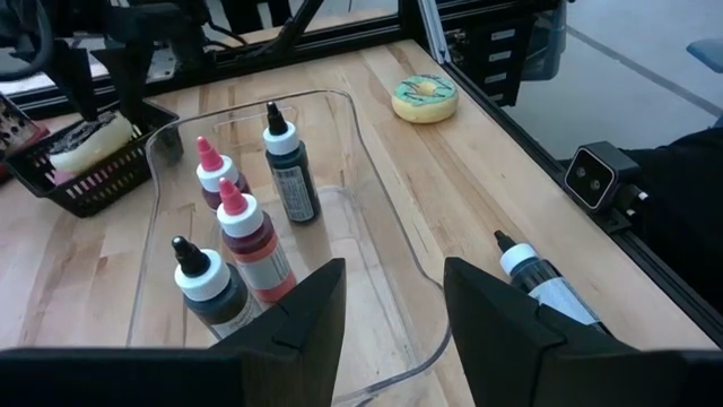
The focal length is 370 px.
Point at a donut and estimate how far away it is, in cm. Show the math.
Location: (425, 97)
Edges: (392, 98), (458, 98)
Apparent span = 458 − 392 = 66 px
Physical span ≈ 8.0 cm
Depth = focal length × physical span / apparent span = 370 × 8.0 / 66 = 44.8 cm
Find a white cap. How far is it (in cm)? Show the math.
Location: (201, 287)
Edges: (181, 291), (223, 262)
Apparent span = √((223 − 181)² + (291 − 262)²) = 51 px
Physical span ≈ 2.7 cm
Depth = focal length × physical span / apparent span = 370 × 2.7 / 51 = 19.6 cm
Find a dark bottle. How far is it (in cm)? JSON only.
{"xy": [533, 273], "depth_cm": 26.3}
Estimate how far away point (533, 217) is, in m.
0.337
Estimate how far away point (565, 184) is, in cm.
34.8
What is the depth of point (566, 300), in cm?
24.4
